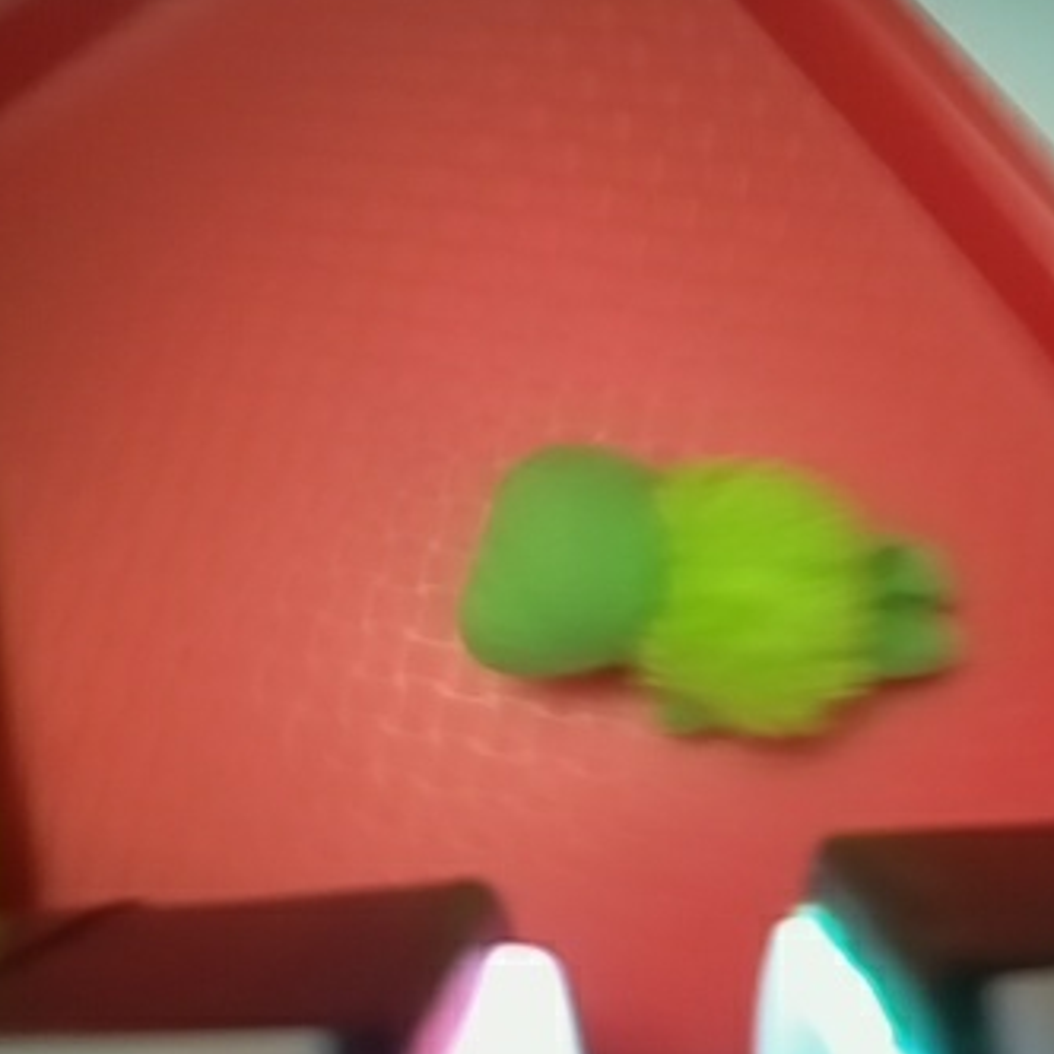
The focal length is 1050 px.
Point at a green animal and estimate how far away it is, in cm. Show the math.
Position in the image: (728, 582)
Edges: (701, 730), (723, 461)
Span in the image = √((723 - 701)² + (730 - 461)²) = 270 px
True span ≈ 4.8 cm
Depth = focal length · true span / span in the image = 1050 · 4.8 / 270 = 18.7 cm
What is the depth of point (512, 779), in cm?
18.2
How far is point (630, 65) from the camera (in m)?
0.21
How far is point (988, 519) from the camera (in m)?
0.19
